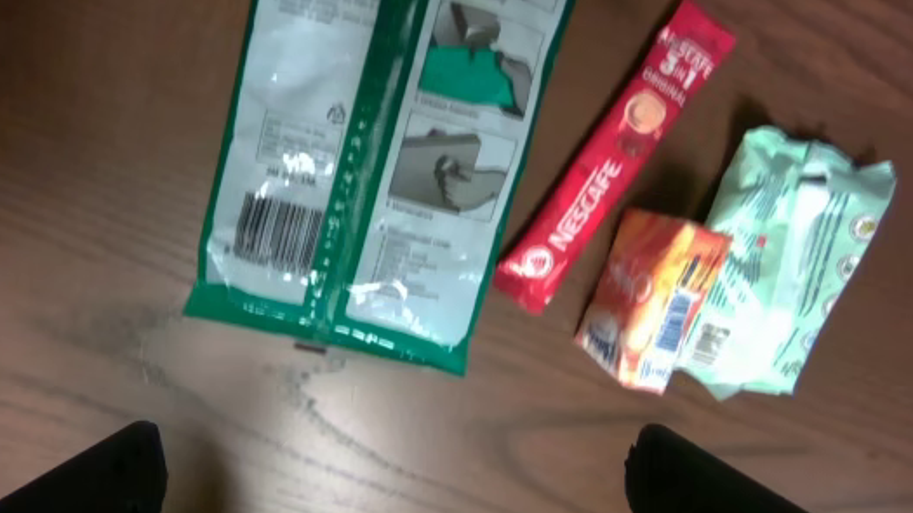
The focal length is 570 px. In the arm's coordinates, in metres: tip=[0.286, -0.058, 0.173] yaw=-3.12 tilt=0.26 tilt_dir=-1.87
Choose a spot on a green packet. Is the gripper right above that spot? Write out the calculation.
Green packet: at (406, 30)
Spot straight below the gripper: (360, 251)
Offset right in the picture ≈ 0.019 m
Offset up in the picture ≈ 0.096 m
Picture right, in the arm's axes = (cos(yaw), sin(yaw)) = (cos(-3.12), sin(-3.12)) = (-1.000, -0.022)
Picture up, in the arm's axes = (-sin(yaw), cos(yaw)) = (0.022, -1.000)
Move = offset right × picture right + offset up × picture up = 0.019 × (-1.000, -0.022) + 0.096 × (0.022, -1.000) = (-0.017, -0.096) m
Goal = tip + move = (0.286, -0.058) + (-0.017, -0.096) = (0.269, -0.154) m
Distance to move = √((-0.017)² + (-0.096)²) = 0.097 m
Lined up (within 0.02 m)? 0.097 ≥ 0.02, so no
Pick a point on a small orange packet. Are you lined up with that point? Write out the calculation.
Small orange packet: at (668, 256)
Spot straight below the gripper: (360, 251)
Offset right in the picture ≈ 0.126 m
Offset up in the picture ≈ 0.004 m
Picture right, in the arm's axes = (cos(yaw), sin(yaw)) = (cos(-3.12), sin(-3.12)) = (-1.000, -0.022)
Picture up, in the arm's axes = (-sin(yaw), cos(yaw)) = (0.022, -1.000)
Move = offset right × picture right + offset up × picture up = 0.126 × (-1.000, -0.022) + 0.004 × (0.022, -1.000) = (-0.126, -0.007) m
Goal = tip + move = (0.286, -0.058) + (-0.126, -0.007) = (0.160, -0.065) m
Distance to move = √((-0.126)² + (-0.007)²) = 0.126 m
Lined up (within 0.02 m)? 0.126 ≥ 0.02, so no
